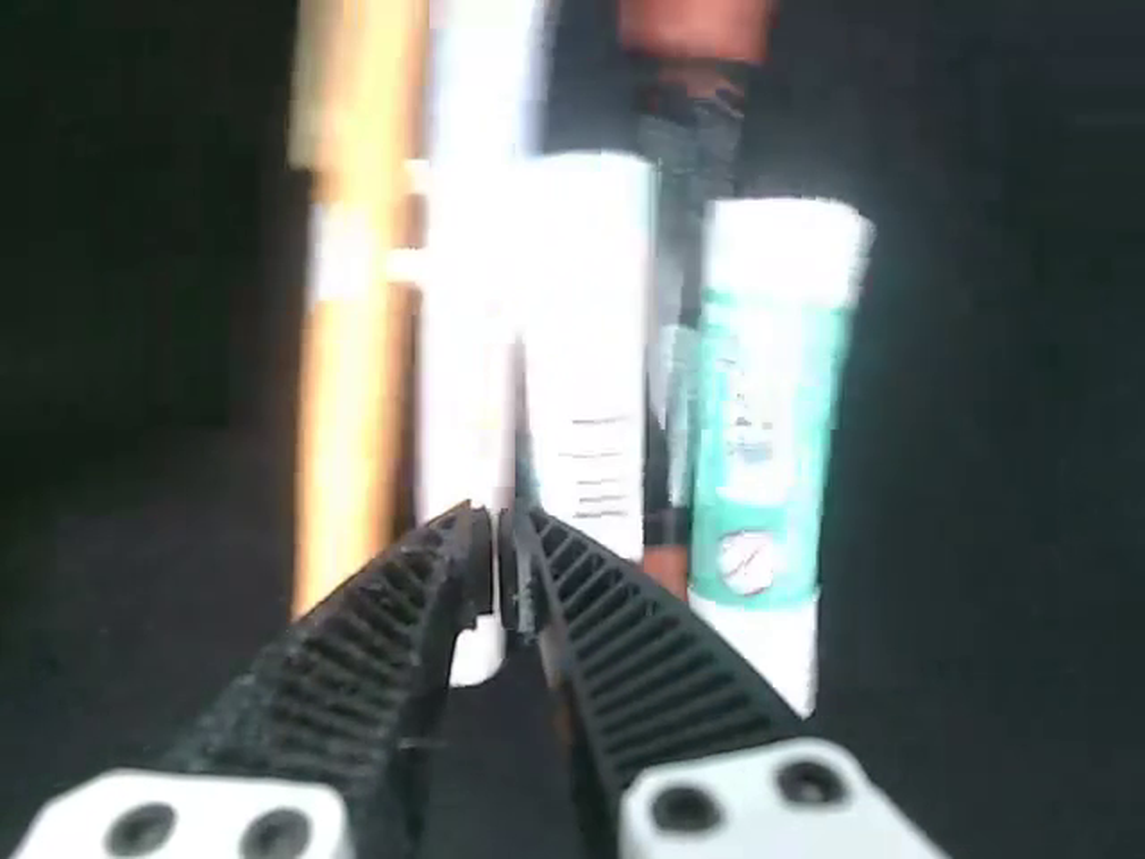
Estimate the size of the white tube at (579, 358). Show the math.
Actual size ≈ 5.3 cm
Opposite edges: (574, 525), (587, 154)
Size in the image = √((587 - 574)² + (525 - 154)²) = 371 px
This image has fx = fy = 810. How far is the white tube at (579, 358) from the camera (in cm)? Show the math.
Depth = focal length · actual size / size in the image = 810 · 5.3 / 371 = 11.6 cm
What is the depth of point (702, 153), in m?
0.123
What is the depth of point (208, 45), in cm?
11.8
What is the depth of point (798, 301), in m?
0.113
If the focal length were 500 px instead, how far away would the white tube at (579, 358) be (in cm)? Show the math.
Depth = focal length · actual size / size in the image = 500 · 5.3 / 371 = 7.1 cm
